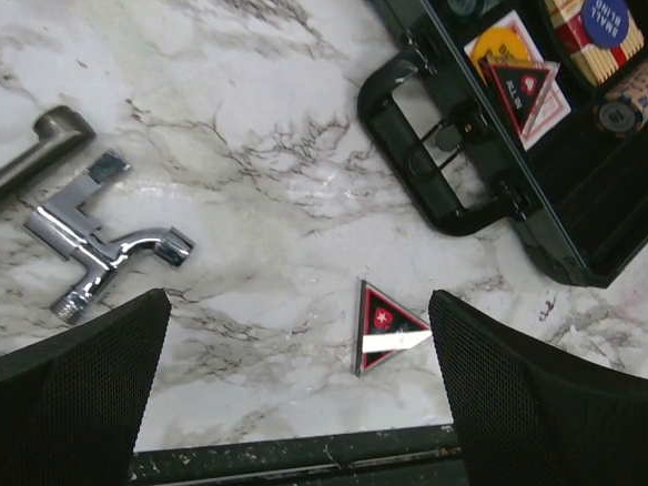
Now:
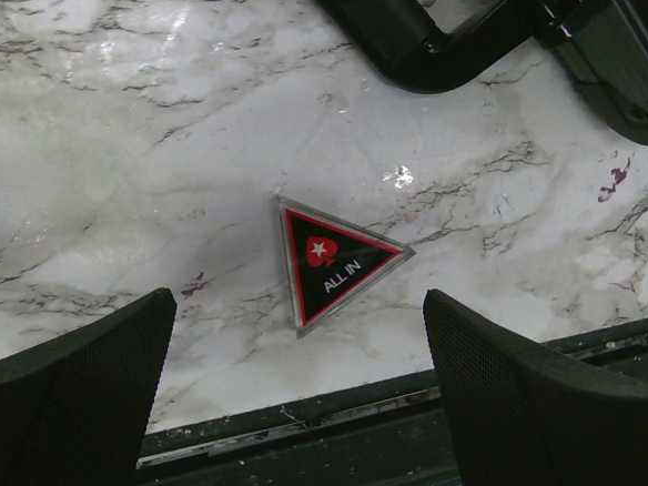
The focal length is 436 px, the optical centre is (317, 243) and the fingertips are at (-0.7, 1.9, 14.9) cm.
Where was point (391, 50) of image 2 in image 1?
[437, 210]
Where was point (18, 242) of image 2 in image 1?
[206, 278]
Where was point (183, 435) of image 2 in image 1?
[249, 460]
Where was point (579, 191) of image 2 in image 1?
[528, 311]
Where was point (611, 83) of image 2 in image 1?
[544, 247]
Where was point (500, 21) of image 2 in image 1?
[493, 206]
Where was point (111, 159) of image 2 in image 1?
[276, 239]
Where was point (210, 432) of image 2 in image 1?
[269, 460]
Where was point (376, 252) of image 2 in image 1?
[413, 326]
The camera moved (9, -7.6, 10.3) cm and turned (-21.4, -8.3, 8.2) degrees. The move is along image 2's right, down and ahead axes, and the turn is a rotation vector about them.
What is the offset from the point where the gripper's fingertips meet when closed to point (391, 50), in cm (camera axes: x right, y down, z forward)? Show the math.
Same point in image 1: (437, 210)
Lens distortion: small
Without the rotation = (437, 210) rotated by (21.4, 8.3, -8.2) degrees = (508, 0)
Disparity in x = 508 − 391 = 117 px
Pixels from centre = 508 − 317 = 191 px
Depth = (focal length × move right − pixels from centre × move ahead) ÷ disparity = (436 × 9 − 191 × 10.3) ÷ 117 = (3924 − 1967.3) ÷ 117 = 1956.7 ÷ 117 = 16.7 cm
Right of the camera = (x − centre x) × depth ÷ focal length = (391 − 317) × 16.7 ÷ 436 = 2.8 cm
Down from the camera = (y − centre y) × depth ÷ focal length = (50 − 243) × 16.7 ÷ 436 = -7.4 cm
Offset = (right, down, depth) − fingertips = (2.8, -7.4, 16.7) − (-0.7, 1.9, 14.9) = (3.5, -9.3, 1.8) cm
Between the fingers? no
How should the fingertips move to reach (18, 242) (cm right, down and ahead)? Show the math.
Same point in image 1: (206, 278)
Lens distortion: small
Without the rotation = (206, 278) rotated by (21.4, 8.3, -8.2) degrees = (263, 124)
Disparity in x = 263 − 18 = 245 px
Pixels from centre = 263 − 317 = -54 px
Depth = (focal length × move right − pixels from centre × move ahead) ÷ disparity = (436 × 9 − (-54) × 10.3) ÷ 245 = (3924 − (-556.2)) ÷ 245 = 4480.2 ÷ 245 = 18.3 cm
Right of the camera ≈ -12.7 cm
Down from the camera ≈ -0.1 cm
Offset = (right, down, depth) − fingertips = (-12.7, -0.1, 18.3) − (-0.7, 1.9, 14.9) = (-12.0, -2.0, 3.4) cm
Between the fingers? no
